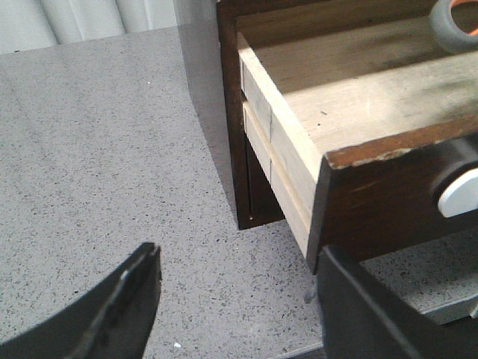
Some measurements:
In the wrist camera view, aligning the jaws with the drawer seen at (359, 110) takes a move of 3.7 in right and 0.5 in up.
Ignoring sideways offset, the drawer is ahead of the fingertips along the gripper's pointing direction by 7.0 in.
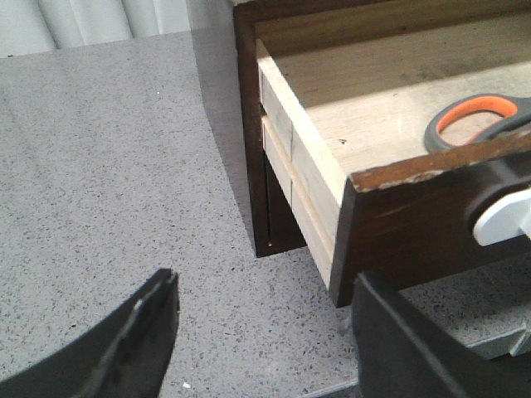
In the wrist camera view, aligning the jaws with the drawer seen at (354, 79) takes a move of 2.9 in right and 1.4 in up.
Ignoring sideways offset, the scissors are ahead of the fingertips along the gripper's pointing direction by 6.7 in.
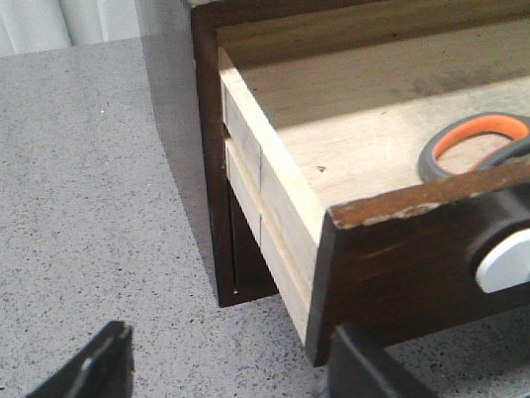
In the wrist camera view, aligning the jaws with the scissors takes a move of 6.5 in right and 0.8 in up.
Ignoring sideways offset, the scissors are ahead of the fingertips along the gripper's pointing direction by 6.7 in.
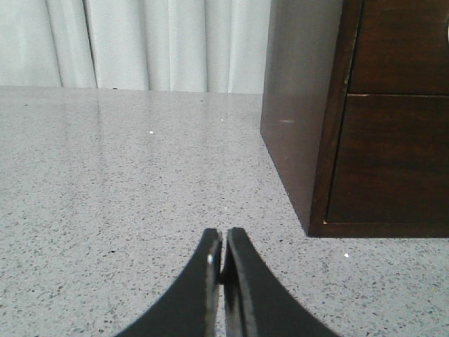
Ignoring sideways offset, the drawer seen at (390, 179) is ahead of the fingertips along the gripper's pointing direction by 5.4 in.
